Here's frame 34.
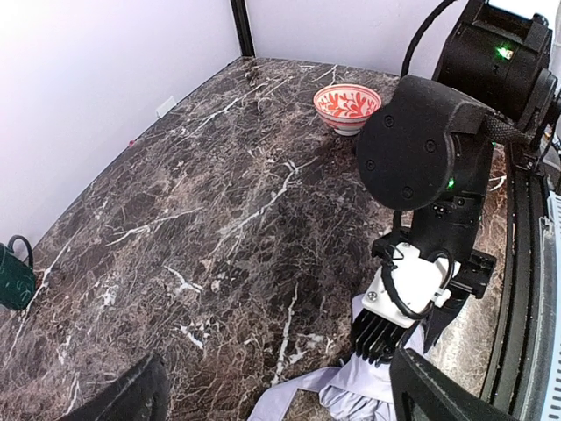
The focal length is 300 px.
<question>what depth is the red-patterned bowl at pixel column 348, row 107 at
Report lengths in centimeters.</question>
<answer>approx. 51.4 cm</answer>
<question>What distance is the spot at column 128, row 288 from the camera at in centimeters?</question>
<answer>approx. 36.7 cm</answer>
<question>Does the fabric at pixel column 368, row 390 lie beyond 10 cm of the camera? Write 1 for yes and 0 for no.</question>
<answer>1</answer>
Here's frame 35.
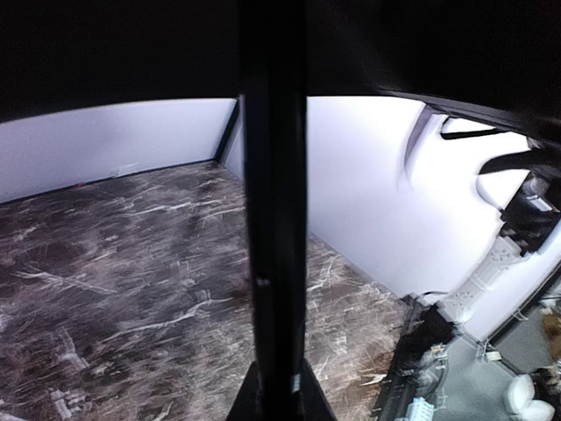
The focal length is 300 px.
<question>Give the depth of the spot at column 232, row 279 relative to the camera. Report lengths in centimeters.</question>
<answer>approx. 54.1 cm</answer>
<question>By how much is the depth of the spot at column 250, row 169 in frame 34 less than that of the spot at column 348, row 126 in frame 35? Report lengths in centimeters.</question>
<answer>27.3 cm</answer>
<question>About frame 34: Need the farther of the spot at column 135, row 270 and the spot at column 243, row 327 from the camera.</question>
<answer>the spot at column 135, row 270</answer>
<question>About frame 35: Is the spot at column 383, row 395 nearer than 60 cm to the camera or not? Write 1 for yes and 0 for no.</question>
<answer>1</answer>
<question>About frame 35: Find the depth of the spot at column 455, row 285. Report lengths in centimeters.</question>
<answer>approx. 68.3 cm</answer>
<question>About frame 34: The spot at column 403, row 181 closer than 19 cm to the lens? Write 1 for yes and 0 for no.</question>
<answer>1</answer>
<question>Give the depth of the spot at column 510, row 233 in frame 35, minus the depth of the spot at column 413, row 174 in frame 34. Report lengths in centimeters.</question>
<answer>21.1 cm</answer>
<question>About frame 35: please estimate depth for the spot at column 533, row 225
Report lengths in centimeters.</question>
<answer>approx. 31.3 cm</answer>
